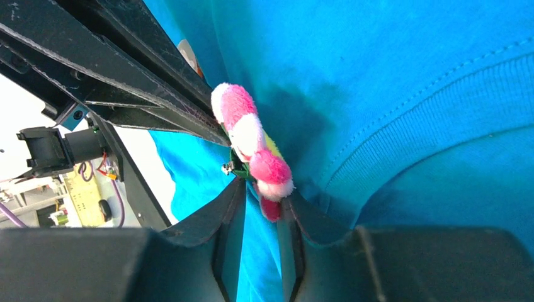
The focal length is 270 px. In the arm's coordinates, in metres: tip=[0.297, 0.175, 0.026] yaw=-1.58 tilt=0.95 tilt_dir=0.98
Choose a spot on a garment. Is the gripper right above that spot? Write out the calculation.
Garment: pixel (388, 83)
Going straight down, the gripper lands at: (274, 177)
Offset right in the image ≈ 0.055 m
Offset up in the image ≈ 0.061 m
Image right, in the arm's axes = (cos(yaw), sin(yaw)) = (cos(-1.58), sin(-1.58)) = (-0.009, -1.000)
Image up, in the arm's axes = (-sin(yaw), cos(yaw)) = (1.000, -0.009)
Move = offset right * image right + offset up * image up = 0.055 * (-0.009, -1.000) + 0.061 * (1.000, -0.009) = (0.061, -0.056) m
New position = tip + move = (0.297, 0.175) + (0.061, -0.056) = (0.358, 0.119) m
Length of the move = sqrt(0.061^2 + (-0.056)^2) = 0.083 m
Lined up (within 0.02 m)? 0.083 >= 0.02, so no
